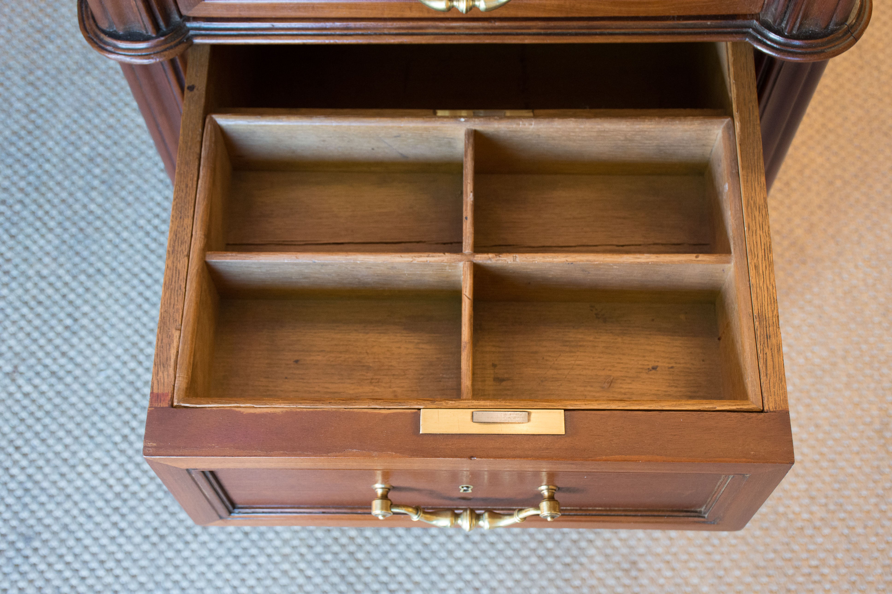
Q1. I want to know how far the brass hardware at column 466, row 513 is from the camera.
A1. 64.6 centimeters.

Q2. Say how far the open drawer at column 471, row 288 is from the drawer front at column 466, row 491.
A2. I get 11.4 centimeters.

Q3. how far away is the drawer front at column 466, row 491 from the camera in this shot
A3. Somewhere near 65.4 centimeters.

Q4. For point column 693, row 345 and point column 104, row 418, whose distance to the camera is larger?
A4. Looks like point column 104, row 418.

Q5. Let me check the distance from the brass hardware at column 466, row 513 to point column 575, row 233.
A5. Roughly 17.5 centimeters in a straight line.

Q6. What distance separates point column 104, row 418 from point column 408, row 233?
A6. Somewhere around 24.4 centimeters.

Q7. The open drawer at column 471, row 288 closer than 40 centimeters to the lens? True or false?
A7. false

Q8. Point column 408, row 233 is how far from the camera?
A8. 69.5 centimeters.

